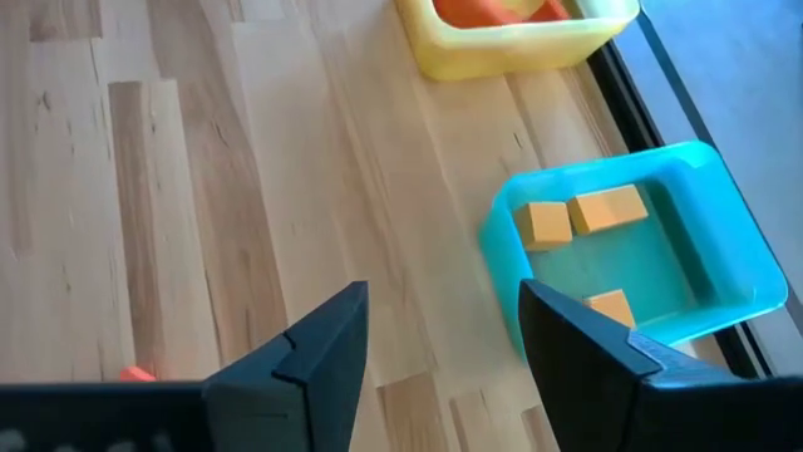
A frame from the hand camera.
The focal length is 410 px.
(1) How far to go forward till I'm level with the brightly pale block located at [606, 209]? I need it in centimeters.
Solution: Close to 21.5 centimeters.
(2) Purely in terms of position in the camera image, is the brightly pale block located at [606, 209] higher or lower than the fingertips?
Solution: In the camera image, the brightly pale block located at [606, 209] appears higher than the fingertips.
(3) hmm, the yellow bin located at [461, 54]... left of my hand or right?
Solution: Right.
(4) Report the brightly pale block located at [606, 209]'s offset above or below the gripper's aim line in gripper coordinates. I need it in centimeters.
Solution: Go 4.5 centimeters down.
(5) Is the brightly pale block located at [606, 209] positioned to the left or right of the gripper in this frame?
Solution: Right, as far as I can tell.
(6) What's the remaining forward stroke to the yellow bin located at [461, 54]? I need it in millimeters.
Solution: The yellow bin located at [461, 54]: 243 millimeters.
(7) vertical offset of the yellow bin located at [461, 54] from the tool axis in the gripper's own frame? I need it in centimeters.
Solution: The gripper should go 7.1 centimeters up.
